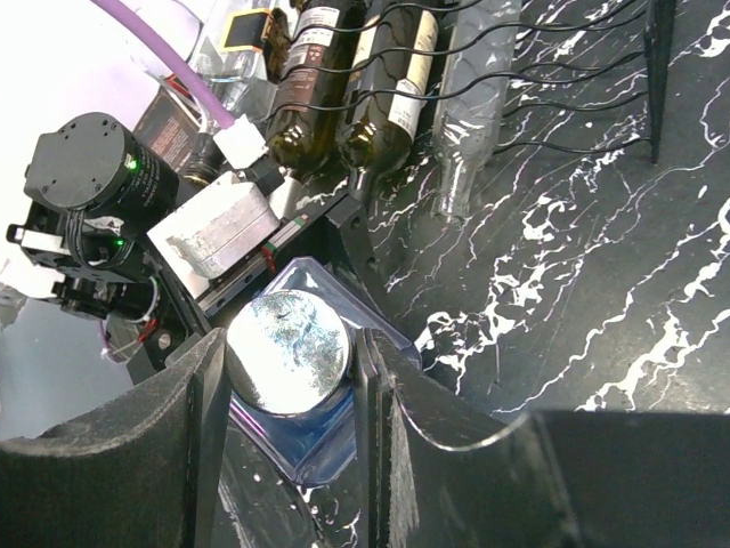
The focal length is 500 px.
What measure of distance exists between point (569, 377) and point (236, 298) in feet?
0.86

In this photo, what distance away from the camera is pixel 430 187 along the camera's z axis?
1.610 feet

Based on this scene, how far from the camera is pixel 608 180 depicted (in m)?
0.41

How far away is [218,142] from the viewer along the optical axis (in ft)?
0.74

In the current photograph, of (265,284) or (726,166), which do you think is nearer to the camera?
(265,284)

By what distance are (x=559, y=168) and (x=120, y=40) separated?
0.64m

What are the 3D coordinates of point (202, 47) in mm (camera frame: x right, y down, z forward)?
(-143, -199, 425)

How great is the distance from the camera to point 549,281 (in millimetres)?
412

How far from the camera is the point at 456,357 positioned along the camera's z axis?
0.43 meters

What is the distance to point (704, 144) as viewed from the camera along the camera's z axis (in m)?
0.39

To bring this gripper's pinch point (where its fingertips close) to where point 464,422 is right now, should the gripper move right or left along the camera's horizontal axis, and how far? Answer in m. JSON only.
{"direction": "right", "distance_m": 0.036}

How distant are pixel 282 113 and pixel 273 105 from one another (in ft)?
0.04

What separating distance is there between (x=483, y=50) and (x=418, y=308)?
229 mm

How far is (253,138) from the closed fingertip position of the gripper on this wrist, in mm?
114

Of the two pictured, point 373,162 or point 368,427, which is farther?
point 373,162

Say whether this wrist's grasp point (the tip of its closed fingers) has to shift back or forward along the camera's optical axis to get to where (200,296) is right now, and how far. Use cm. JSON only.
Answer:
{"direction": "forward", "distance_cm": 10.0}

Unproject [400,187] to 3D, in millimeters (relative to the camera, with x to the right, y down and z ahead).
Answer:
(35, -87, 507)

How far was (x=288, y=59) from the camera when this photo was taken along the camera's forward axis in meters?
0.50

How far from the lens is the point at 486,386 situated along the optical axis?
410mm

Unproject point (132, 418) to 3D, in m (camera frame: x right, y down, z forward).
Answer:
(-0.037, 0.023, 0.075)

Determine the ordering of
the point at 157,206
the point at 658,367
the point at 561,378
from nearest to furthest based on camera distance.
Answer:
1. the point at 157,206
2. the point at 658,367
3. the point at 561,378

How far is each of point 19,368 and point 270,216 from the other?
76.6 cm

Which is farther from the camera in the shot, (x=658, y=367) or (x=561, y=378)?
(x=561, y=378)

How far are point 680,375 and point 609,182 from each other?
156 mm

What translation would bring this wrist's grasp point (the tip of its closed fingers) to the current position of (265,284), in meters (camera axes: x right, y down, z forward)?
(-0.036, -0.013, 0.129)

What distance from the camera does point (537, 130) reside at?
45.6 cm

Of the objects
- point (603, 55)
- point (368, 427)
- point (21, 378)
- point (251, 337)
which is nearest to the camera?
point (368, 427)
